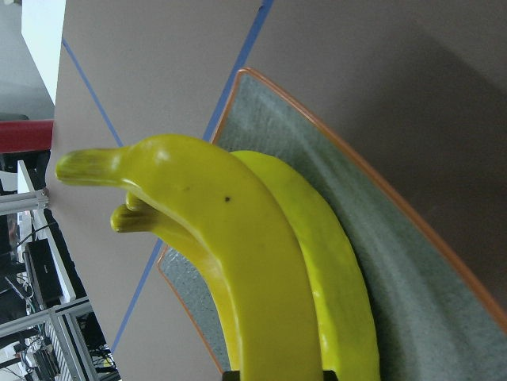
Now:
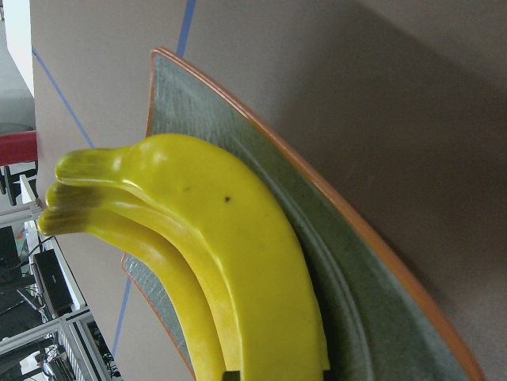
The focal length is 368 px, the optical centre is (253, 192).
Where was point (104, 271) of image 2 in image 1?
[114, 266]
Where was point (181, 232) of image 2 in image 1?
hidden
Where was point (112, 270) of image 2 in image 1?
[124, 266]
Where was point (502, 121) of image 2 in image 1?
out of view
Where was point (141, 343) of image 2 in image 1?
[148, 340]
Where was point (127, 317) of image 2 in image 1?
[135, 314]
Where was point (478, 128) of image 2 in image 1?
out of view
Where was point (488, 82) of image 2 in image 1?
out of view
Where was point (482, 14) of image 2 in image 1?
out of view
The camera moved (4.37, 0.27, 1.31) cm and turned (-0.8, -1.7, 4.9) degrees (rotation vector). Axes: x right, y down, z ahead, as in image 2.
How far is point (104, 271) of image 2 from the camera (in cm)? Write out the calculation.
Match in image 1: (114, 266)
Lens distortion: small
Corrected for the turn = (114, 266) rotated by (0.8, 1.7, -4.9) degrees = (133, 271)
Shift in x = 133 - 104 = 29 px
Pixels from centre = 133 - 253 = -120 px
Depth = (focal length × move right - pixels from centre × move ahead) / shift = (368 × 4.37 - (-120) × 1.31) / 29 = (1608.16 - (-157.2)) / 29 = 1765.36 / 29 = 60.9 cm
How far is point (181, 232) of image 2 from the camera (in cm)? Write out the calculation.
Match in image 1: hidden, so can't triangulate
Depth by eye ≈ 16.5 cm
